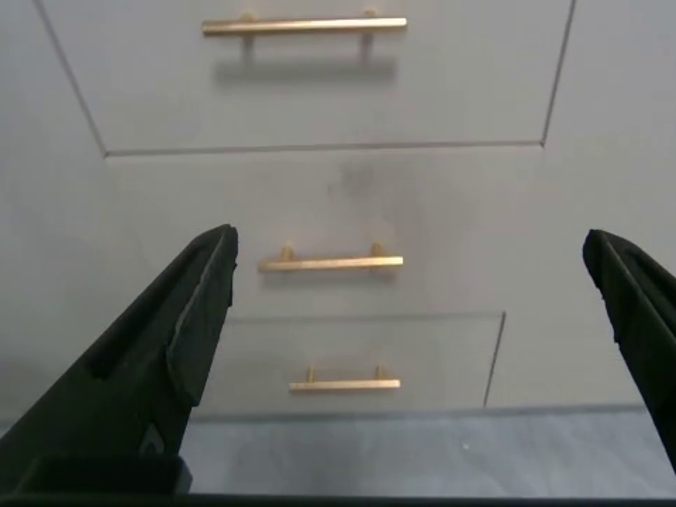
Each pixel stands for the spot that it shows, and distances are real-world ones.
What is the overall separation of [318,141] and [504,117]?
169mm

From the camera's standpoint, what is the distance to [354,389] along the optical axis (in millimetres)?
699

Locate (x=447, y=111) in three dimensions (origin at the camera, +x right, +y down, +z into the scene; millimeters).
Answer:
(97, -125, 398)

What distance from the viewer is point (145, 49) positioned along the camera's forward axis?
370 millimetres

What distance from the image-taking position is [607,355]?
0.628 m

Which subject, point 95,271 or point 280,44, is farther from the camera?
point 95,271

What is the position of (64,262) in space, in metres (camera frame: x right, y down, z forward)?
(-0.303, 0.010, 0.538)

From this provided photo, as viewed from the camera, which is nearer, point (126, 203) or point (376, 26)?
point (376, 26)

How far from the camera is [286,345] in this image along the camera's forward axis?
634mm

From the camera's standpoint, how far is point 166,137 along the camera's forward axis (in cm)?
42.1

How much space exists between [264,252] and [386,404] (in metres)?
0.374

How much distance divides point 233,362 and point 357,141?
1.297 ft

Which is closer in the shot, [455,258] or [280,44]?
[280,44]

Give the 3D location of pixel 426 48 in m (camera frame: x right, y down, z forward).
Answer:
(0.071, -0.165, 0.363)

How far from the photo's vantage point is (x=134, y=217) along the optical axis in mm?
485

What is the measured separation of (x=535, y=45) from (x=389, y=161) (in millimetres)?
157

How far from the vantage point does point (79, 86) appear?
0.392 meters

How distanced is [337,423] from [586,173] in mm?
572

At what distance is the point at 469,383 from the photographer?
0.690 m

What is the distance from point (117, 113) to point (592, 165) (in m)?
0.437

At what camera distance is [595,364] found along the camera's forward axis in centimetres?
64.7

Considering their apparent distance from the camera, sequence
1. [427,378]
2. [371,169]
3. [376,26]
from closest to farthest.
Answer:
[376,26]
[371,169]
[427,378]

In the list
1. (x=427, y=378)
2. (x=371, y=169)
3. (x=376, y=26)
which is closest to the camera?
(x=376, y=26)
